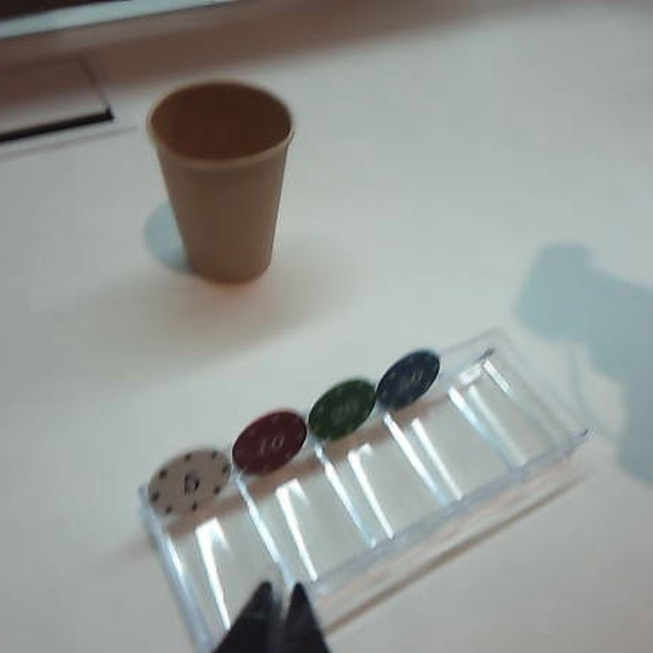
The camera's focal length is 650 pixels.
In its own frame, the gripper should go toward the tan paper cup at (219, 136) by 2.5 in to the left and 0.1 in up.
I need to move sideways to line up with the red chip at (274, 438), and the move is 1.0 in to the left.
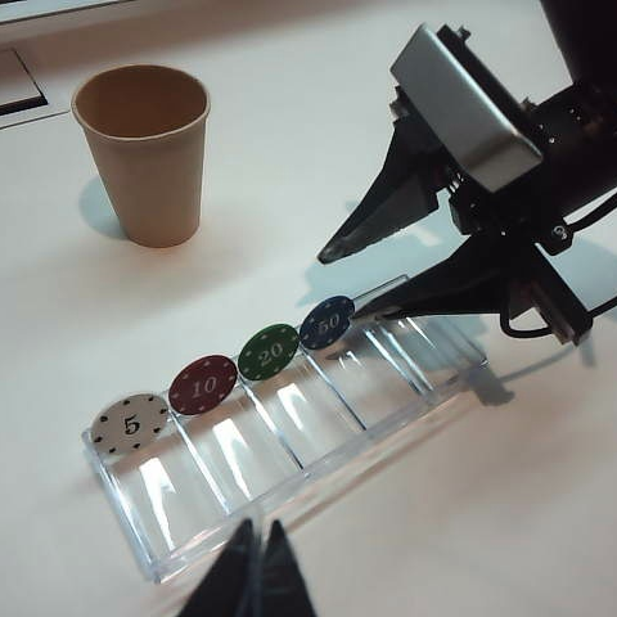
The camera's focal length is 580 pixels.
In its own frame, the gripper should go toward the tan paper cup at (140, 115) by 4.1 in to the left and 0.3 in up.
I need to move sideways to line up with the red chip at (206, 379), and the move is 1.9 in to the left.
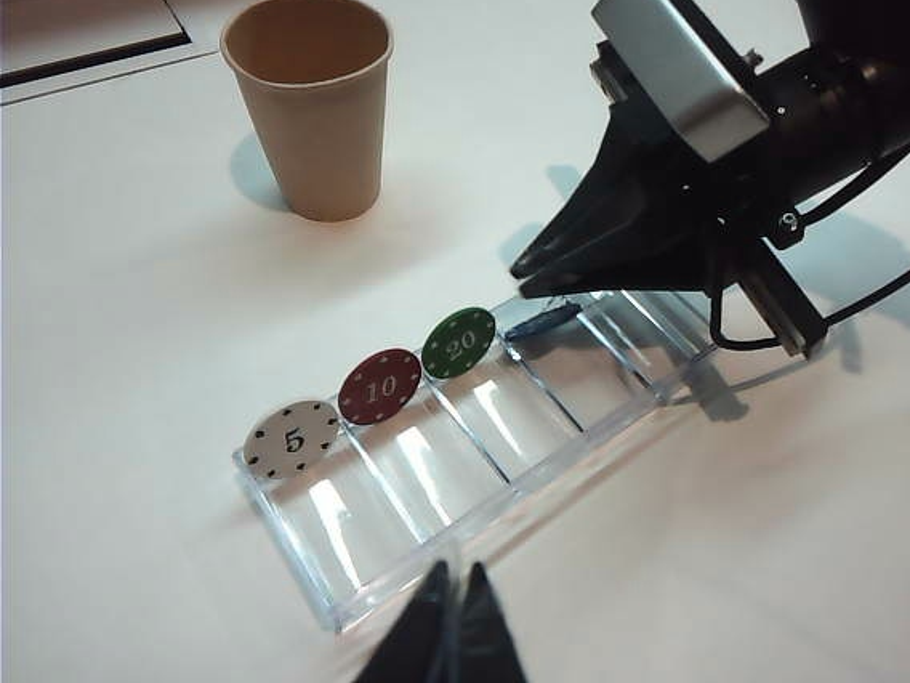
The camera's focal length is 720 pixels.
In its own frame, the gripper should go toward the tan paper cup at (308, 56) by 4.1 in to the left and 0.3 in up.
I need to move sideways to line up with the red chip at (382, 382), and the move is 2.1 in to the left.
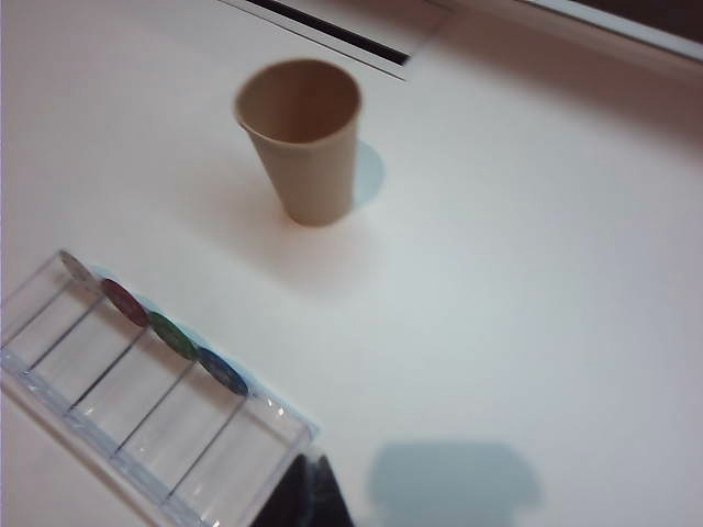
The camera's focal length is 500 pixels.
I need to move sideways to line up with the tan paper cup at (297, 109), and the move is 1.5 in to the left.
